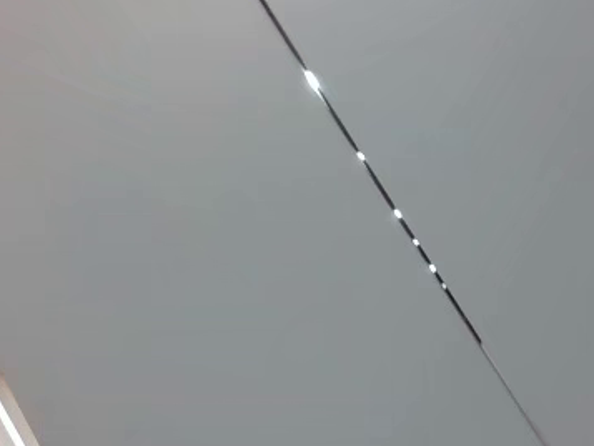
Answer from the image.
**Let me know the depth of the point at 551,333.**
About 85 cm

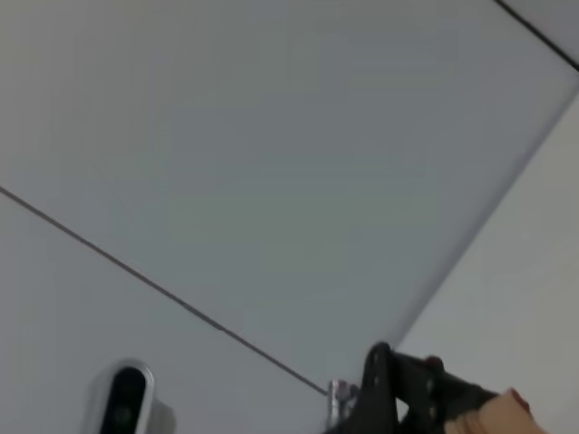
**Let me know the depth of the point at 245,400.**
About 80 cm

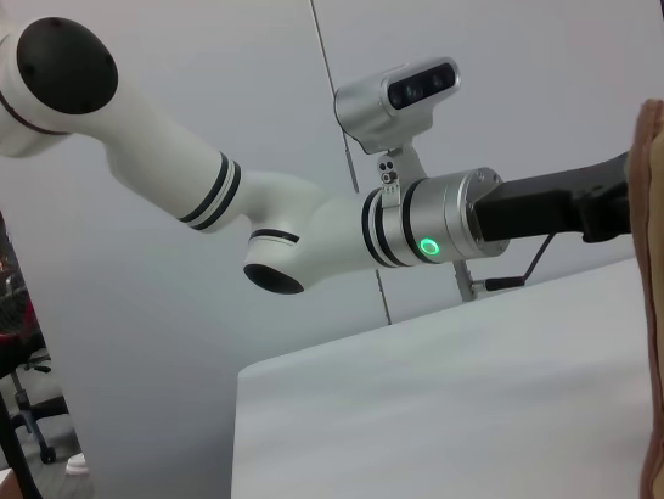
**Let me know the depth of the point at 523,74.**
About 86 cm

